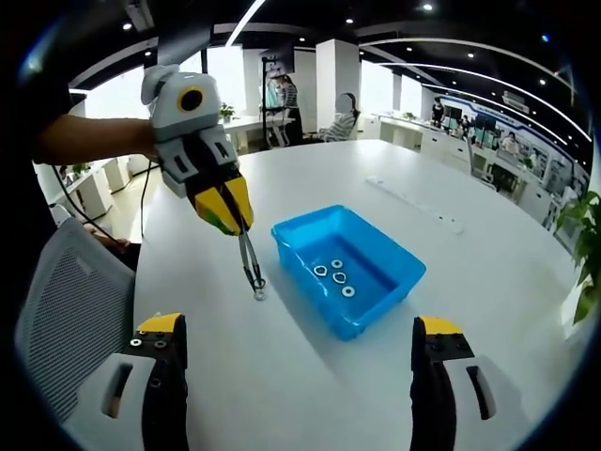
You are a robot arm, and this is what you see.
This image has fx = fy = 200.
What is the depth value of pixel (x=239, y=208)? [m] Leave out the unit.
0.163

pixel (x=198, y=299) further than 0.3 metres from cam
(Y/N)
N.

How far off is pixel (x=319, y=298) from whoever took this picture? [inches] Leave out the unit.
7.7

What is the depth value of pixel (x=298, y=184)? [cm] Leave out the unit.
49.5

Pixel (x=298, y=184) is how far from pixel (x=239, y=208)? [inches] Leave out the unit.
13.7

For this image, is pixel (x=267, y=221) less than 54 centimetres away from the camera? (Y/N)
Y.

